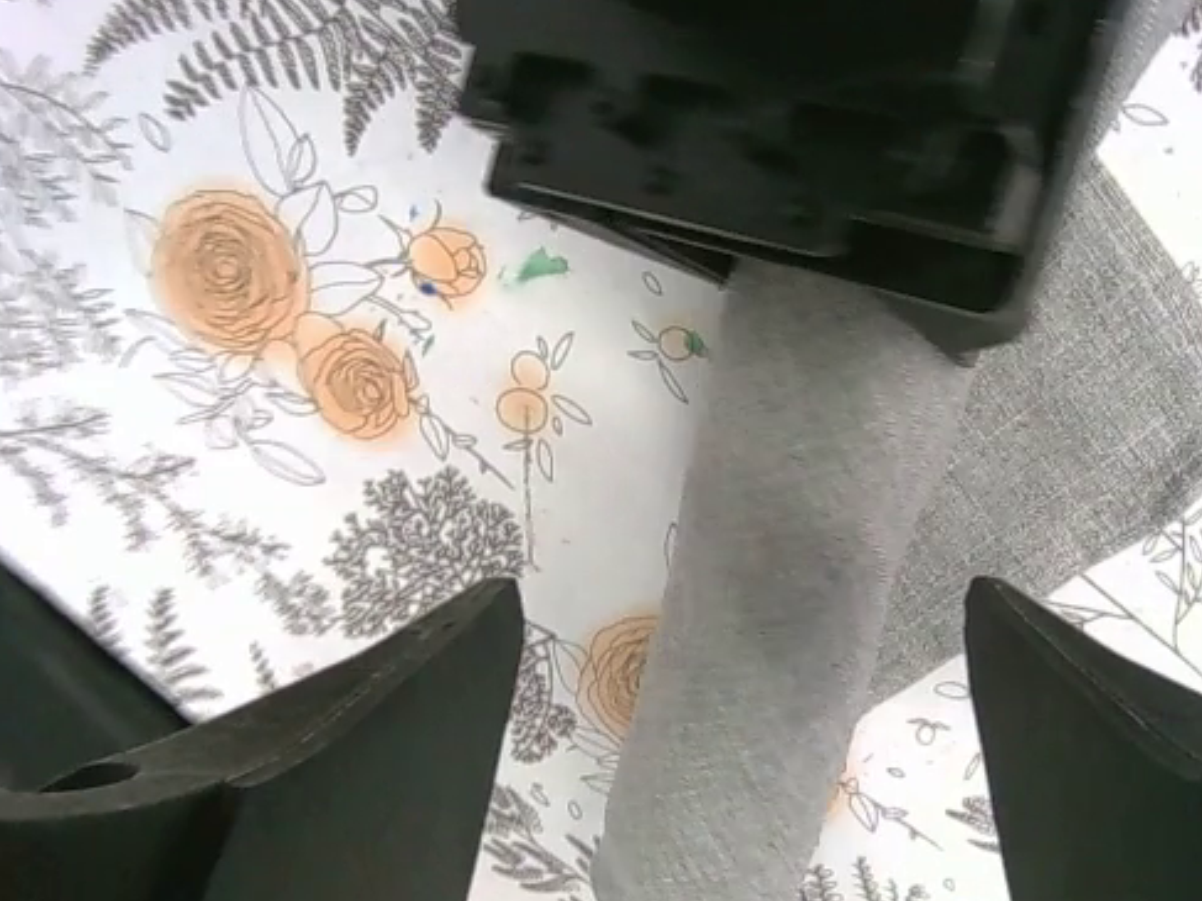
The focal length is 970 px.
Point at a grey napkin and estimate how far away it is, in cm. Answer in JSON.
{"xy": [872, 472], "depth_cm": 18.1}
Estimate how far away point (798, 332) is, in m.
0.175
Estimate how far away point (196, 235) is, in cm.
23.5
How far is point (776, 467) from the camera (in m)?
0.183
